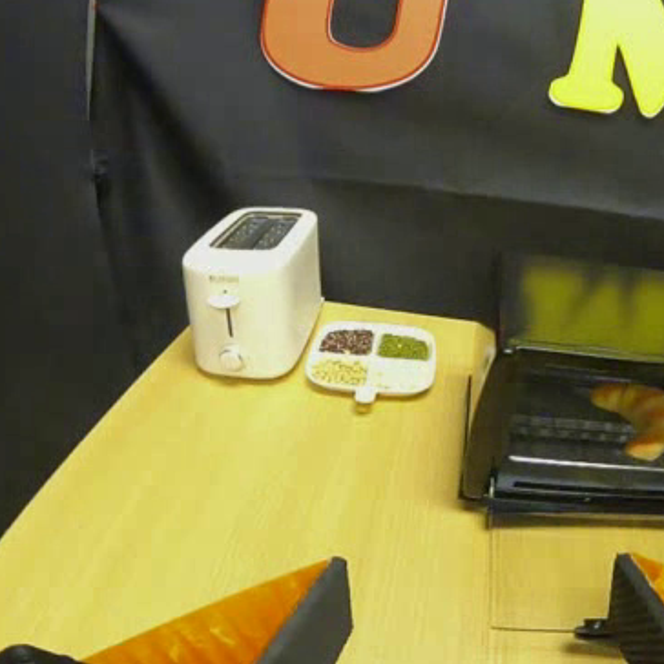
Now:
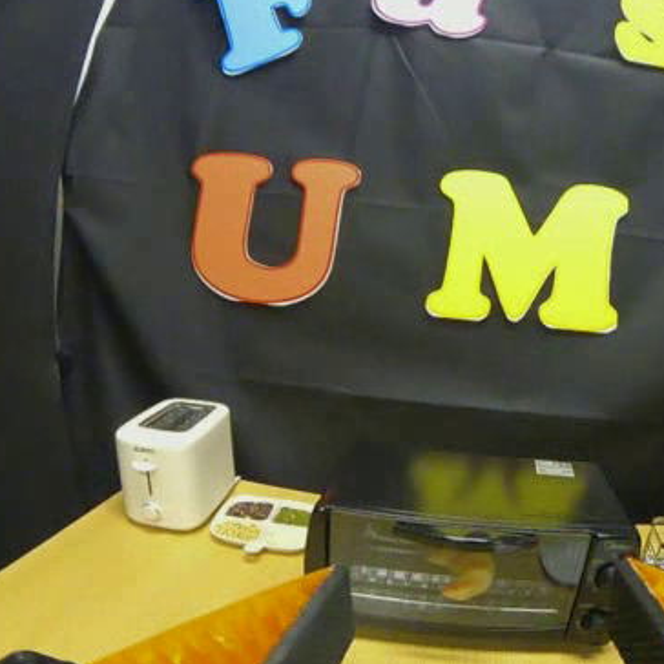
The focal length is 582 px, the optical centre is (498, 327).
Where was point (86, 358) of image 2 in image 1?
[128, 174]
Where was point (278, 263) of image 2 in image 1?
[370, 44]
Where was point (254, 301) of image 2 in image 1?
[339, 88]
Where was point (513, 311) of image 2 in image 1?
[648, 105]
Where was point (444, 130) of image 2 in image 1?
out of view
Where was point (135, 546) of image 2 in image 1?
[213, 408]
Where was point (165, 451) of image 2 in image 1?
[249, 279]
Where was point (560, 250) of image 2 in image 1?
out of view
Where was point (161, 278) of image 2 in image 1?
[221, 70]
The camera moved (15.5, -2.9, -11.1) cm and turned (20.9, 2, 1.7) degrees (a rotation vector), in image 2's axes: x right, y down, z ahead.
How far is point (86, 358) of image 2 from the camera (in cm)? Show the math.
In image 1: (128, 174)
Lens distortion: too large to triangulate
Depth by eye ≈ 86.9 cm
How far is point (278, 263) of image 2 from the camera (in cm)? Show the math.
In image 1: (370, 44)
Lens distortion: too large to triangulate
Depth by eye ≈ 92.4 cm
